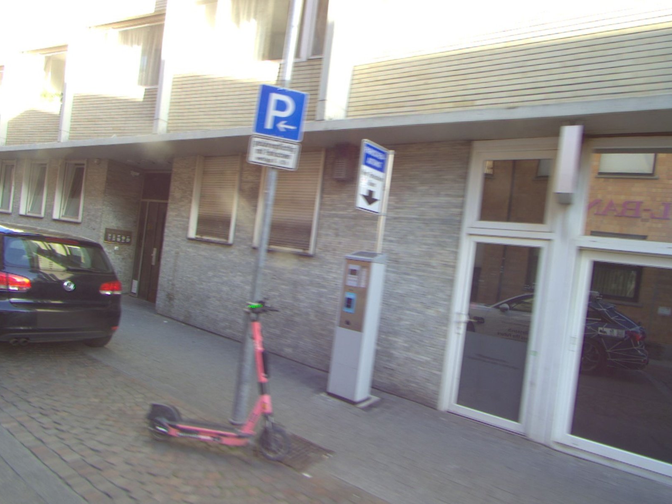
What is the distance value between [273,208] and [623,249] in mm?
4710

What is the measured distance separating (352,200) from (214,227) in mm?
3110

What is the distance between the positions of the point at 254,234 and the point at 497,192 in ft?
12.3

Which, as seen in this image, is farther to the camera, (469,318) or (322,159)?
(322,159)

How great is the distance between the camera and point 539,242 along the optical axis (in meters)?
4.41

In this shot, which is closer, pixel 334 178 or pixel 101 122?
pixel 334 178

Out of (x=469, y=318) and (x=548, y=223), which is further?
(x=469, y=318)

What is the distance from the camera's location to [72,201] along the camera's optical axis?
10.8 meters

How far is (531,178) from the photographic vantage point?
4530mm

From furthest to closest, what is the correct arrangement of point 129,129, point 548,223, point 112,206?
point 112,206 > point 129,129 > point 548,223

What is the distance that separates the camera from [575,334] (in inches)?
166

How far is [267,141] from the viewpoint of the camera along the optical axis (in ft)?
11.5

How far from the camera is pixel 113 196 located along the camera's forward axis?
32.3 ft

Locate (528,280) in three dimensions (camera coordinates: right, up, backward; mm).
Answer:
(2061, -296, -4445)

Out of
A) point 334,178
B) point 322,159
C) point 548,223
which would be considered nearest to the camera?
point 548,223

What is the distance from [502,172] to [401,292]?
1782mm

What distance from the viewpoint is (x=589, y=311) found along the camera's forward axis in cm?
417

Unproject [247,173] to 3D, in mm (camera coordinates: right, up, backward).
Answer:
(-1503, 1281, -7033)

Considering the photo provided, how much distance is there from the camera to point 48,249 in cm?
477

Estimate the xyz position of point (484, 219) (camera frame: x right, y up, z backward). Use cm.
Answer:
(169, 35, -472)

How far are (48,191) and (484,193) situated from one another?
11208mm

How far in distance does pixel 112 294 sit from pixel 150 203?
206 inches

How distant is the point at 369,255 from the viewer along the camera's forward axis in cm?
523
